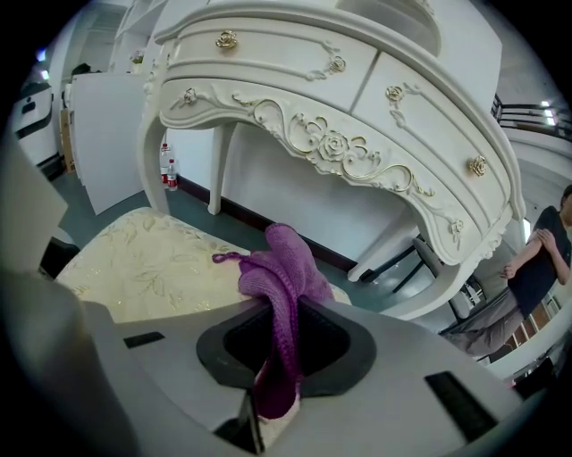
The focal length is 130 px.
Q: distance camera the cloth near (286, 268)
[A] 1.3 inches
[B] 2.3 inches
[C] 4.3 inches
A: [C] 4.3 inches
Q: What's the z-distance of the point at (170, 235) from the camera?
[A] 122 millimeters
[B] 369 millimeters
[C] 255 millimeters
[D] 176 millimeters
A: [A] 122 millimeters
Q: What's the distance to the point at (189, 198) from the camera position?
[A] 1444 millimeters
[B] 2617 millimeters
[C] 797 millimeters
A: [C] 797 millimeters
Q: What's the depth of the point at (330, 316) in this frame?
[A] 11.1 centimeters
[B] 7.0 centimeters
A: [B] 7.0 centimeters
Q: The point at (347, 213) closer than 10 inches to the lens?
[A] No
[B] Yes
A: [A] No
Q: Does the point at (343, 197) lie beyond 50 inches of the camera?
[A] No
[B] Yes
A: [A] No
